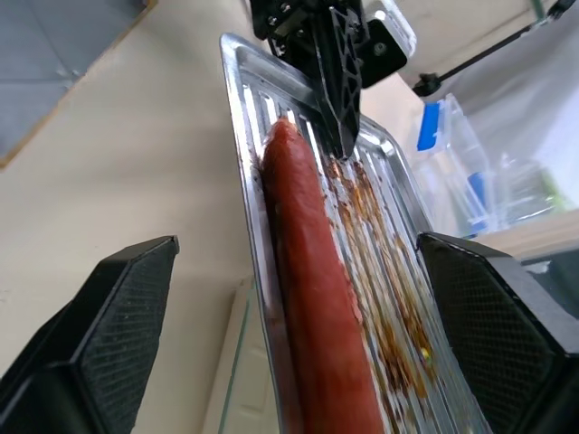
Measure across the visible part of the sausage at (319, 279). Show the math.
Physical span ≈ 1.8 cm
Edge pixels: (283, 287), (344, 274)
Span in pixels = √((344 - 283)² + (287 - 274)²) = 62 px
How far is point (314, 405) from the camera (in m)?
0.085
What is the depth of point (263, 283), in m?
0.099
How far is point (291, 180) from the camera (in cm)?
11.6
